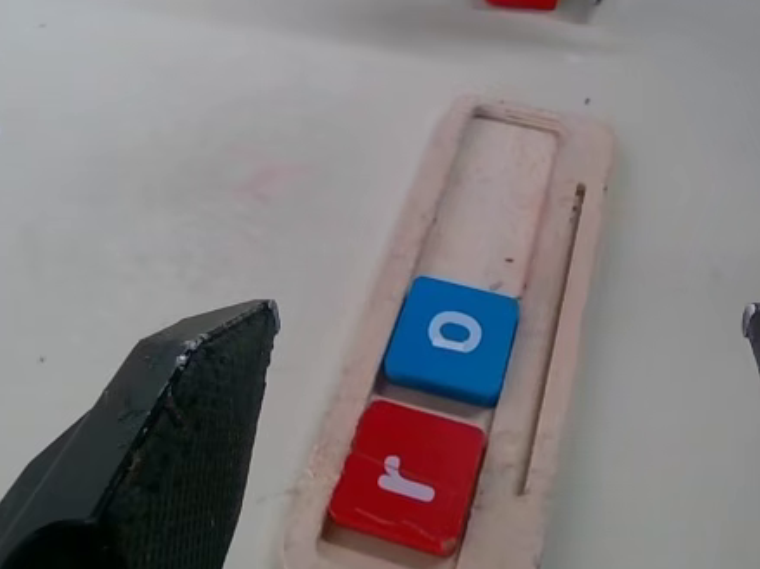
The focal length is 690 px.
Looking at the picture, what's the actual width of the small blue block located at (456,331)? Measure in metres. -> 0.031 metres
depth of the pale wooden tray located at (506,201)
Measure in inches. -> 8.4 inches
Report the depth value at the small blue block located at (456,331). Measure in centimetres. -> 18.2 centimetres
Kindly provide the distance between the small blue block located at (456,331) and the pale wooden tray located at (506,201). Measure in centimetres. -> 5.2 centimetres
